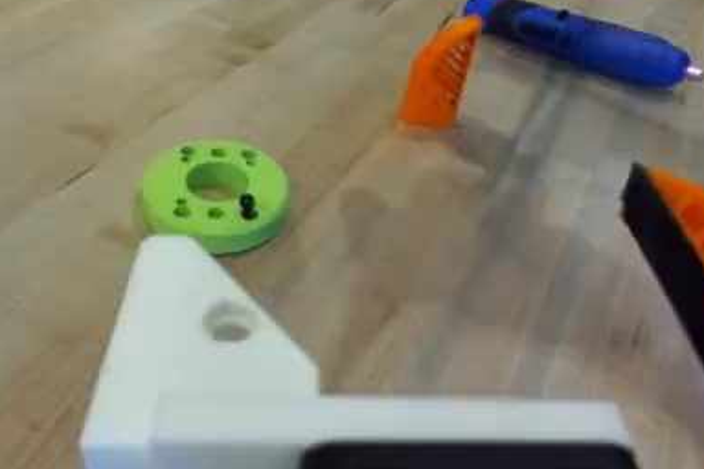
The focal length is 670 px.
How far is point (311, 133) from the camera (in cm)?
49.4
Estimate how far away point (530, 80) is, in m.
0.604
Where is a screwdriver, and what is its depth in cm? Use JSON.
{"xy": [633, 56], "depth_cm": 58.9}
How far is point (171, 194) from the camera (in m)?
0.395
